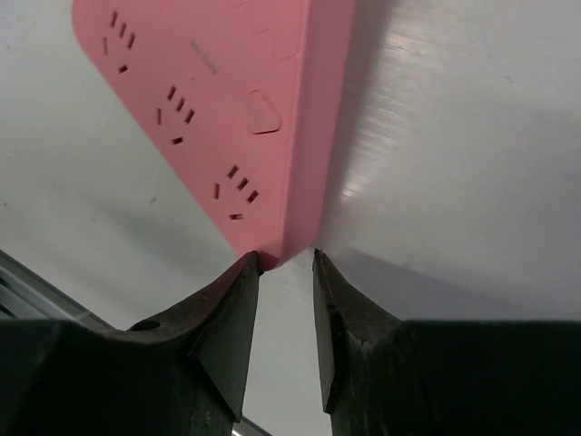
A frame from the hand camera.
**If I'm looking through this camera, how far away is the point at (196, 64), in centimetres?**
13.3 centimetres.

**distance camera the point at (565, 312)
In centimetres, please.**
Its depth is about 13.2 centimetres.

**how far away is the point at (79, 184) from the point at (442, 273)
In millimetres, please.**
Roughly 228 millimetres.

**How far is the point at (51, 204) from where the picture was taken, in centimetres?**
It's roughly 25.4 centimetres from the lens.

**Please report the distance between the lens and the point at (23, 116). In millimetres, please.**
Close to 243 millimetres.

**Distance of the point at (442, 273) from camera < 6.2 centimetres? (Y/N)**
N

